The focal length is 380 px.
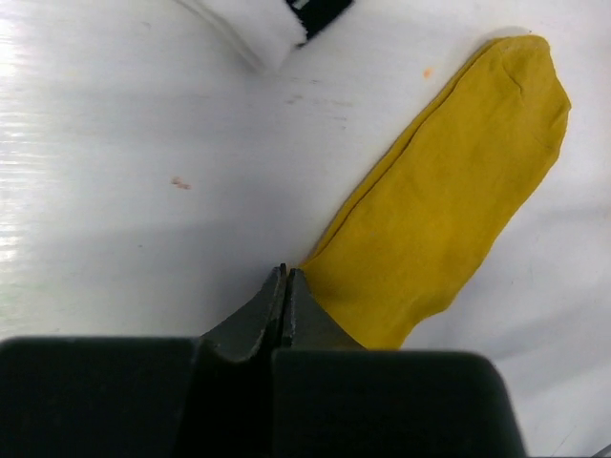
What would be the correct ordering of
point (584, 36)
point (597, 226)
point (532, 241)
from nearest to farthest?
point (584, 36)
point (532, 241)
point (597, 226)

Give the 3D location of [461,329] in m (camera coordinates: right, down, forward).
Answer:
(0.096, 0.060, 0.227)

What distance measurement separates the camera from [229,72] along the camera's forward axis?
0.118 metres

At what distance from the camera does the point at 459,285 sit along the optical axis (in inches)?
7.84

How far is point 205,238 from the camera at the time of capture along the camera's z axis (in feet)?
0.436

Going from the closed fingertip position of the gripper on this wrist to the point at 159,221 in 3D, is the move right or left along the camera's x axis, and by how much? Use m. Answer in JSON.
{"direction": "left", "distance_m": 0.042}

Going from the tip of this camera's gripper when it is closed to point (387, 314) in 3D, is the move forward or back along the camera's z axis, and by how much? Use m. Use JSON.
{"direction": "forward", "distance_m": 0.031}

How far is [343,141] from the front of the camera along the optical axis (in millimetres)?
145

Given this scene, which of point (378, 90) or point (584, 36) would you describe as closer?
point (378, 90)

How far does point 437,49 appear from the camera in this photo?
0.149m

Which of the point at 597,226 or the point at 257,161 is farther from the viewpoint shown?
the point at 597,226

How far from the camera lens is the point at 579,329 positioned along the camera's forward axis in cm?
30.5

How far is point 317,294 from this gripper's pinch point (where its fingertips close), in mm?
18

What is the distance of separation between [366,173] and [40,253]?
0.386 feet

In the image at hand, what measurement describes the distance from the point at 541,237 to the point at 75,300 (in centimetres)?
25.0

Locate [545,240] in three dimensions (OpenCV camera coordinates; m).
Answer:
(0.153, 0.006, 0.235)

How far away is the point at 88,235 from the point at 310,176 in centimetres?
7.8

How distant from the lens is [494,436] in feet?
0.095

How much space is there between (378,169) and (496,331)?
16.2 cm

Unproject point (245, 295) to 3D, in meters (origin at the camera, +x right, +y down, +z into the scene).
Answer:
(-0.023, 0.025, 0.149)

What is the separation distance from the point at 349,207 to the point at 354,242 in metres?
0.015

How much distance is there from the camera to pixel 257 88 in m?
0.123

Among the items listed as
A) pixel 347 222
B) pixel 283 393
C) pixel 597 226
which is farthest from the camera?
pixel 597 226

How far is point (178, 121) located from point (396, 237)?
10.3 centimetres

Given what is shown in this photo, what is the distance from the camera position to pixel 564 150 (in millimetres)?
211

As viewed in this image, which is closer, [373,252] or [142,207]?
[142,207]

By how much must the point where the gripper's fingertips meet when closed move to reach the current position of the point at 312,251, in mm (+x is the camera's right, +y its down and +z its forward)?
(9, -9, 7)
